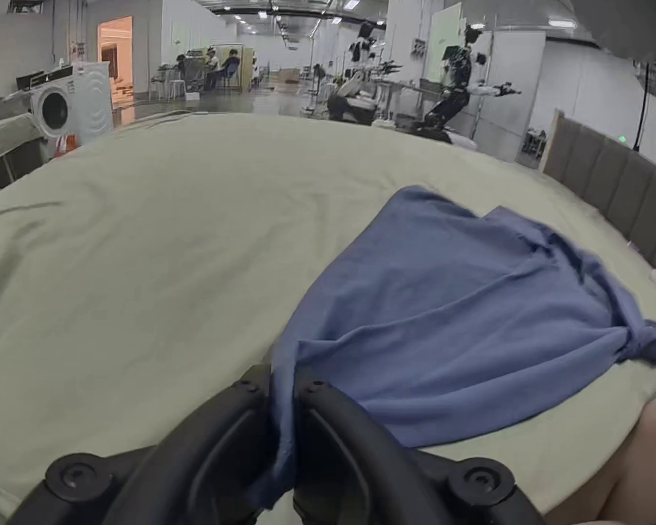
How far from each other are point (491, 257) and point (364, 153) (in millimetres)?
435

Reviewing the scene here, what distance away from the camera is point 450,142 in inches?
95.85

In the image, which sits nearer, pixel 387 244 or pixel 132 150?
pixel 387 244

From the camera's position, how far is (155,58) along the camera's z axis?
15.049 ft

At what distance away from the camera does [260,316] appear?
0.191 m

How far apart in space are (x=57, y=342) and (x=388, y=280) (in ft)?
0.848

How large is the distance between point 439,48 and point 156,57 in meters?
6.323

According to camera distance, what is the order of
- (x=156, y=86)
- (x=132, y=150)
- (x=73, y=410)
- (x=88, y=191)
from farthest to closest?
1. (x=156, y=86)
2. (x=132, y=150)
3. (x=88, y=191)
4. (x=73, y=410)

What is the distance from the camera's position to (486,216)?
432 mm

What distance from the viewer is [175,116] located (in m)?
0.806

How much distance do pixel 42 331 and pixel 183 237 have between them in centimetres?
16.2

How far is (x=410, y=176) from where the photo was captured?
0.540 m

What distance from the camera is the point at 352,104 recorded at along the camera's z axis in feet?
11.980

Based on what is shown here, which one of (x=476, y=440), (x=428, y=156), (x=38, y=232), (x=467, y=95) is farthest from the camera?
(x=467, y=95)

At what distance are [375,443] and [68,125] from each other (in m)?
2.857

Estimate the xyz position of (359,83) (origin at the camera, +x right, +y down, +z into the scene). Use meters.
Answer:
(0.568, -2.680, 3.620)

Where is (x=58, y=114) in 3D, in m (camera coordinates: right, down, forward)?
(-2.279, -1.297, 1.347)

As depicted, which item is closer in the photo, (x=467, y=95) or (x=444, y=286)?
(x=444, y=286)

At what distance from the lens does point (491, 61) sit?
8.483 feet

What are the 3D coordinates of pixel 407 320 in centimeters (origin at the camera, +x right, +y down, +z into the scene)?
(5.7, 4.1, 19.0)

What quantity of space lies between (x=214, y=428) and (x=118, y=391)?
0.100 metres

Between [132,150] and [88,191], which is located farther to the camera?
[132,150]

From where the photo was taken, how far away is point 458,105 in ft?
7.823
